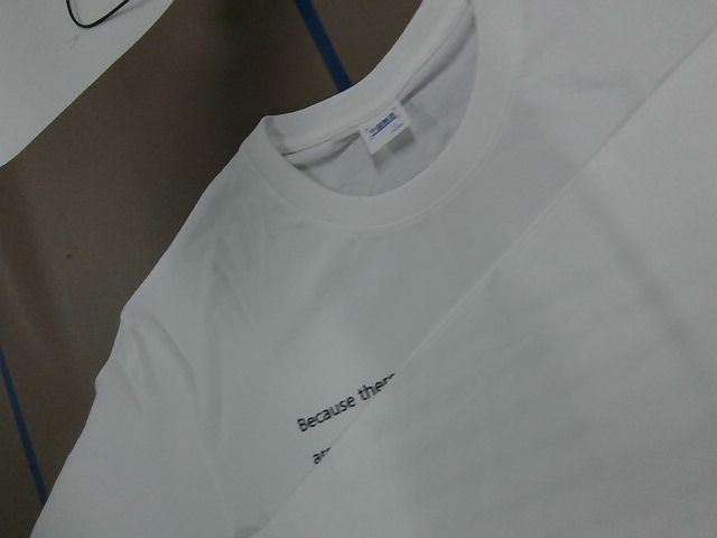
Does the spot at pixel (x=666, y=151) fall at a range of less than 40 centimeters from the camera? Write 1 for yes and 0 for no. 1
